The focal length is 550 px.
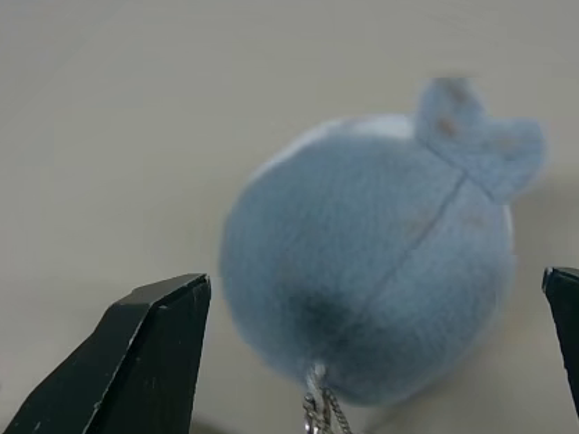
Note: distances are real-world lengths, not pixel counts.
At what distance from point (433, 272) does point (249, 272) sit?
1.71 inches

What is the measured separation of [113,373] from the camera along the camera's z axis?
0.066 m

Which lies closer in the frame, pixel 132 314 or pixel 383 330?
pixel 132 314

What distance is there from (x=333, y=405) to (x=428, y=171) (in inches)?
2.49

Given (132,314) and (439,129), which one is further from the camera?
(439,129)

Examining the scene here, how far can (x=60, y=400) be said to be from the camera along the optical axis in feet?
0.207

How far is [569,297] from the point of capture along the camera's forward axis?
0.093 metres

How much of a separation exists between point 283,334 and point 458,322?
0.041m

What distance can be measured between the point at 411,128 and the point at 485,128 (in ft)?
0.061

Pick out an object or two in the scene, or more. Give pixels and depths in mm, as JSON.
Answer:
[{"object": "fluffy ball", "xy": [370, 265], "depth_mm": 122}]

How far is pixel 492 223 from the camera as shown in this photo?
13.1cm

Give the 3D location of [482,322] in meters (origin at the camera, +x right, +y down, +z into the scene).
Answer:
(0.048, 0.026, 0.132)

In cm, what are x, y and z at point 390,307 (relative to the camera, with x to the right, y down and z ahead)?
(2.3, 2.0, 12.2)

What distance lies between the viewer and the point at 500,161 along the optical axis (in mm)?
136

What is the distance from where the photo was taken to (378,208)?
0.126 metres

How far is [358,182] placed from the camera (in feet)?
0.427

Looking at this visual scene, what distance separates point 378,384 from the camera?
127 mm
